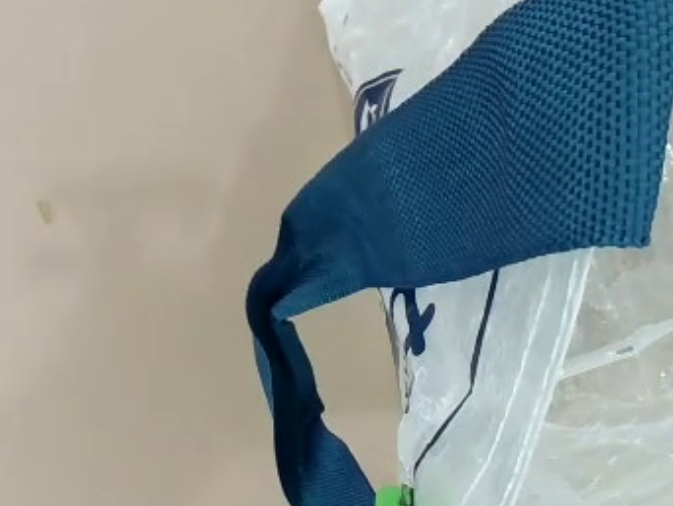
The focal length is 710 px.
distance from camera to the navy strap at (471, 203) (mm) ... 105
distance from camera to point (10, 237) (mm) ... 358
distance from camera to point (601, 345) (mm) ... 376
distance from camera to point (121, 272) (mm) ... 364
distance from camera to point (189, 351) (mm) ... 370
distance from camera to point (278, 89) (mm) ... 364
